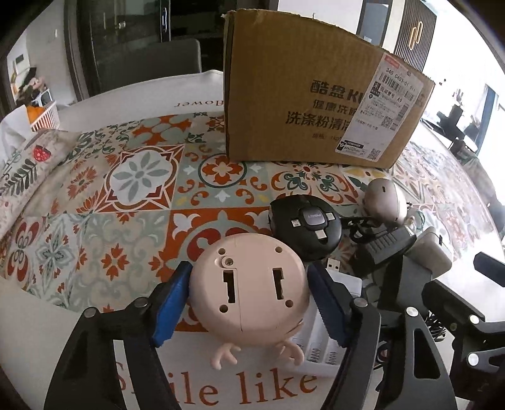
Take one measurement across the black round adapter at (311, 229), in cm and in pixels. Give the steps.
Actual span: about 5.8 cm
Endpoints: (277, 198), (334, 250)
Span in the image = sqrt((334 - 277)^2 + (250 - 198)^2) = 77 px
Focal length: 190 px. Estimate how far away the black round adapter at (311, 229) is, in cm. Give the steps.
Depth = focal length * actual span / span in the image = 190 * 5.8 / 77 = 14.3 cm
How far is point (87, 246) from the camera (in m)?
0.132
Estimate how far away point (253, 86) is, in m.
0.130
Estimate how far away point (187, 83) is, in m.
0.377
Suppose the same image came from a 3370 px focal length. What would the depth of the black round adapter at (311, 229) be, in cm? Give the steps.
Depth = focal length * actual span / span in the image = 3370 * 5.8 / 77 = 253.8 cm
